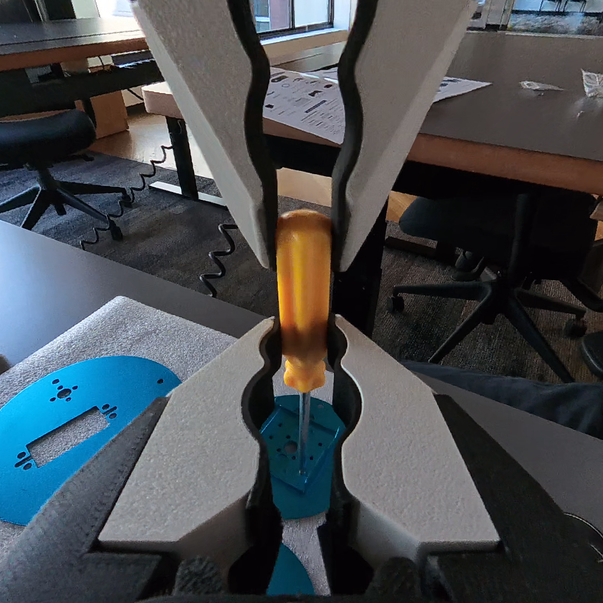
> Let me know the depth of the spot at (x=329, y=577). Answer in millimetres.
160 millimeters
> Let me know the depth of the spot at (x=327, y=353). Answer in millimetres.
137 millimeters
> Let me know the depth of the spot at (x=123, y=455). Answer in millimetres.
76 millimeters
